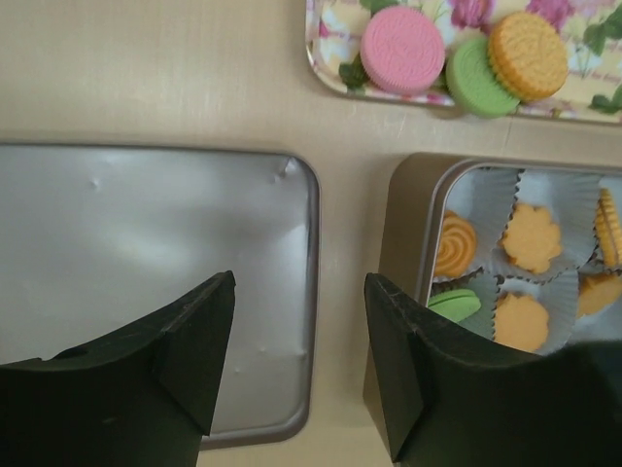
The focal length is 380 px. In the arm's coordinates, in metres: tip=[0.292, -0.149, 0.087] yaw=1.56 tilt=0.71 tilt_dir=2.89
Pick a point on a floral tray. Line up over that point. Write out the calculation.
Floral tray: at (588, 24)
Where the gripper would land: (279, 242)
Offset right in the picture ~ 0.182 m
Offset up in the picture ~ 0.121 m
Picture right, in the arm's axes = (cos(yaw), sin(yaw)) = (cos(1.56), sin(1.56)) = (0.011, 1.000)
Picture up, in the arm's axes = (-sin(yaw), cos(yaw)) = (-1.000, 0.011)
Move = offset right * picture right + offset up * picture up = 0.182 * (0.011, 1.000) + 0.121 * (-1.000, 0.011) = (-0.119, 0.183) m
Target = tip + move = (0.292, -0.149) + (-0.119, 0.183) = (0.173, 0.034) m
Distance to move = sqrt((-0.119)**2 + 0.183**2) = 0.218 m
Lined up to begin with (within 0.02 m)? 0.218 >= 0.02, so no
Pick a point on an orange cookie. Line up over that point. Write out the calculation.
Orange cookie: at (532, 235)
Where the gripper would land: (279, 242)
Offset right in the picture ~ 0.154 m
Offset up in the picture ~ 0.000 m
Picture right, in the arm's axes = (cos(yaw), sin(yaw)) = (cos(1.56), sin(1.56)) = (0.011, 1.000)
Picture up, in the arm's axes = (-sin(yaw), cos(yaw)) = (-1.000, 0.011)
Move = offset right * picture right + offset up * picture up = 0.154 * (0.011, 1.000) + 0.000 * (-1.000, 0.011) = (0.002, 0.154) m
Target = tip + move = (0.292, -0.149) + (0.002, 0.154) = (0.294, 0.005) m
Distance to move = sqrt(0.002**2 + 0.154**2) = 0.154 m
Lined up to begin with (within 0.02 m)? 0.154 >= 0.02, so no
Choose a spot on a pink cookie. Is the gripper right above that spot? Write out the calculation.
Pink cookie: at (402, 48)
Where the gripper would land: (279, 242)
Offset right in the picture ~ 0.063 m
Offset up in the picture ~ 0.101 m
Picture right, in the arm's axes = (cos(yaw), sin(yaw)) = (cos(1.56), sin(1.56)) = (0.011, 1.000)
Picture up, in the arm's axes = (-sin(yaw), cos(yaw)) = (-1.000, 0.011)
Move = offset right * picture right + offset up * picture up = 0.063 * (0.011, 1.000) + 0.101 * (-1.000, 0.011) = (-0.100, 0.064) m
Target = tip + move = (0.292, -0.149) + (-0.100, 0.064) = (0.192, -0.085) m
Distance to move = sqrt((-0.100)**2 + 0.064**2) = 0.119 m
Lined up (within 0.02 m)? 0.119 >= 0.02, so no
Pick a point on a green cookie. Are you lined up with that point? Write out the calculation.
Green cookie: at (473, 87)
Where the gripper would land: (279, 242)
Offset right in the picture ~ 0.100 m
Offset up in the picture ~ 0.082 m
Picture right, in the arm's axes = (cos(yaw), sin(yaw)) = (cos(1.56), sin(1.56)) = (0.011, 1.000)
Picture up, in the arm's axes = (-sin(yaw), cos(yaw)) = (-1.000, 0.011)
Move = offset right * picture right + offset up * picture up = 0.100 * (0.011, 1.000) + 0.082 * (-1.000, 0.011) = (-0.081, 0.101) m
Target = tip + move = (0.292, -0.149) + (-0.081, 0.101) = (0.211, -0.048) m
Distance to move = sqrt((-0.081)**2 + 0.101**2) = 0.129 m
Lined up (within 0.02 m)? 0.129 >= 0.02, so no
